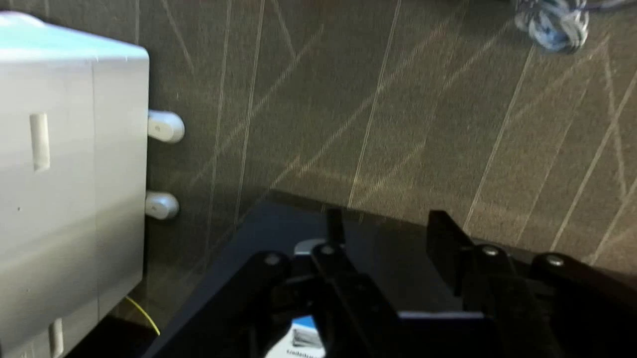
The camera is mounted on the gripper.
Tell me the distance between the camera and the spot at (297, 332). (Unit: cm) Tell me briefly.
The depth is 51 cm.

How far is the spot at (598, 26) from me, looking through this camera in cm? Tell me briefly.
Maybe 77 cm.

From the camera's viewpoint, is the spot at (3, 54) closer in than the spot at (618, 51)?
yes

What's the distance to the spot at (491, 87) from the camera position in cm? Tell me briefly.
It's 84 cm away.

i need the depth for the spot at (159, 158)
(Unit: cm) Tell me briefly.
Depth: 103 cm.

I want to know how far the spot at (8, 43) is from the camera. (Unit: cm) Tell me briefly.
Somewhere near 59 cm.

how far away is the spot at (618, 51) from the spot at (3, 54)
(Unit: cm) Tell me briefly.
About 114 cm.

If you measured straight from the spot at (598, 26) to the spot at (159, 158) with a ruler, what would you get in cm? Tell me briefly.
Just about 110 cm.

